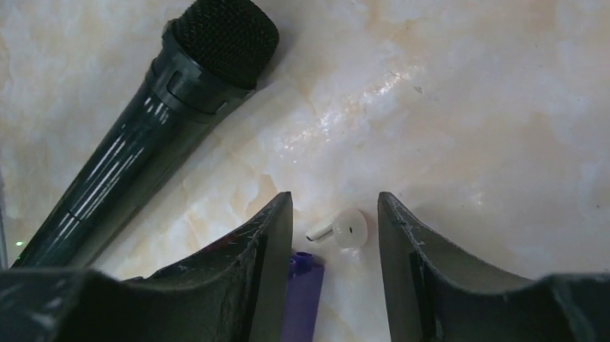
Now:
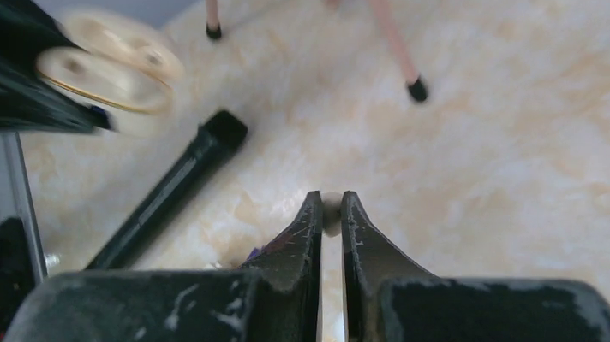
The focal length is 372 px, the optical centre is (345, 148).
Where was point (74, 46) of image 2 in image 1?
moved
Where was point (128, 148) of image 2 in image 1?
[94, 48]
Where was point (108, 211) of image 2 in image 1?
[67, 156]
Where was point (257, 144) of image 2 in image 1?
[299, 74]
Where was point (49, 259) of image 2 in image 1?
[5, 211]
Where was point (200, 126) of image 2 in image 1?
[168, 30]
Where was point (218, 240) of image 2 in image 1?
hidden
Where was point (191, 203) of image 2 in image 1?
[176, 173]
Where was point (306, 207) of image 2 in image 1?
on the gripper
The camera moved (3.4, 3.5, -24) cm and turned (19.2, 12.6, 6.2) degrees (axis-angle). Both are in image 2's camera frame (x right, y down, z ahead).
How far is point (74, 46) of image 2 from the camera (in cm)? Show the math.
In image 1: it moved, so can't triangulate
Depth ≈ 16.7 cm
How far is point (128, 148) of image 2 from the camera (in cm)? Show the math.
In image 1: (94, 48)
Lens distortion: small
With the camera's turn undone = (94, 48) rotated by (-19.2, -12.6, -6.2) degrees = (-44, 206)
Parallax in x = -44 − 128 = -172 px
Pixels from centre = -44 − 345 = -389 px
Depth = (focal length × move right − pixels from centre × move ahead) / parallax = (372 × 3.4 − (-389) × (-24)) / (-172) = (1264.8 − 9336) / (-172) = -8071.2 / (-172) = 46.9 cm
